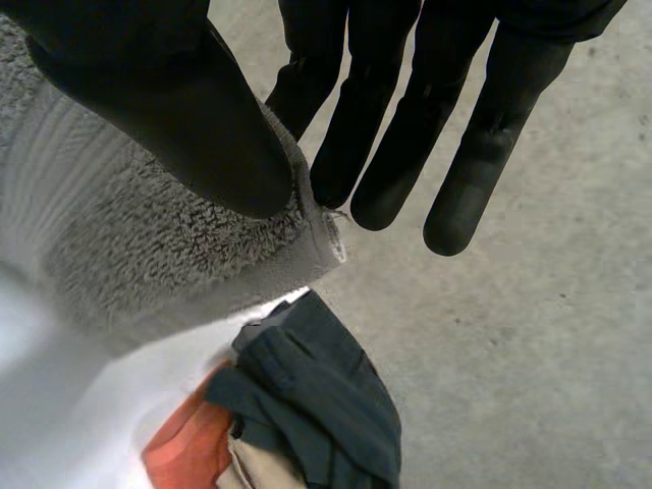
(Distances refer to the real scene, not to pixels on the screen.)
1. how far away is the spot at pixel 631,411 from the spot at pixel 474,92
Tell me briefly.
57.2 cm
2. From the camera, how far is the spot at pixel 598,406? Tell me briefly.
Approximately 66.3 cm.
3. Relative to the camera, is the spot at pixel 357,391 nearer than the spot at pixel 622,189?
yes
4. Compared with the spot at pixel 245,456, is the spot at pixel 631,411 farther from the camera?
yes
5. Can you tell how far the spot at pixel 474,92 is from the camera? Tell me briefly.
About 60.5 cm.
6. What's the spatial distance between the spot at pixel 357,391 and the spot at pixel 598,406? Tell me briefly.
52.0 cm
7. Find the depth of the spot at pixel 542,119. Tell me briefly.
About 59.0 cm from the camera.
